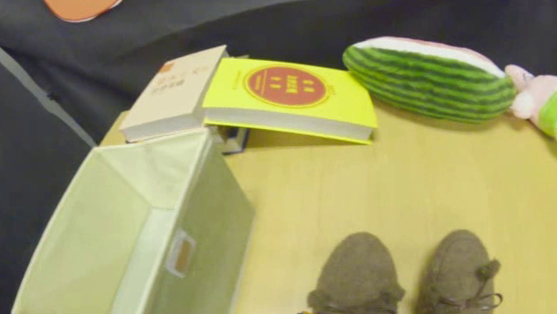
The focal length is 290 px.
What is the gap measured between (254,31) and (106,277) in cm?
63.6

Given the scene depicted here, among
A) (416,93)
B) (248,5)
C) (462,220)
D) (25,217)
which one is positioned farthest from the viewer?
(25,217)

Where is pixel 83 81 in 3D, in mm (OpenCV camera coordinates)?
(-606, -316, 755)

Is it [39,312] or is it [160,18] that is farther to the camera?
[160,18]

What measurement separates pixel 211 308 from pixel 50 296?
203 mm

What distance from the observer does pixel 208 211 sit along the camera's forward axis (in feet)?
0.845

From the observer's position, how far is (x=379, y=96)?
0.475 meters

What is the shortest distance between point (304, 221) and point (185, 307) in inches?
7.93

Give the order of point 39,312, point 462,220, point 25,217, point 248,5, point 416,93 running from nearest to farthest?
point 39,312 < point 462,220 < point 416,93 < point 248,5 < point 25,217

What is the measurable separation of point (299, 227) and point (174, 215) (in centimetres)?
19.3

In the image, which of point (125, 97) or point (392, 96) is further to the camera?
point (125, 97)

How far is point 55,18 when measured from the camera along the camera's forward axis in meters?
0.553

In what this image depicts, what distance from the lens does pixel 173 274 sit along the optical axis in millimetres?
192

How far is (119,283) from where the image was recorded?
33.0 cm

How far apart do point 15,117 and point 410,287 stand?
115.7cm

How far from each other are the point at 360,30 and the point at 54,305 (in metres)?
0.785

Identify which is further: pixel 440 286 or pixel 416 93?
pixel 416 93

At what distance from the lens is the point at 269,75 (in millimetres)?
484

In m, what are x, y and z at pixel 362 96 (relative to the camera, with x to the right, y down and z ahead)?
(0.146, -0.122, 0.470)

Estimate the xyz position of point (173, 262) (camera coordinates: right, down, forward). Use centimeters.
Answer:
(-7.8, 9.1, 19.3)

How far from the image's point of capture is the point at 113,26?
60.1 cm

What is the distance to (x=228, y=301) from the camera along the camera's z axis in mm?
285

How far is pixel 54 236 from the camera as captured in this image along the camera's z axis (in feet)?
0.823
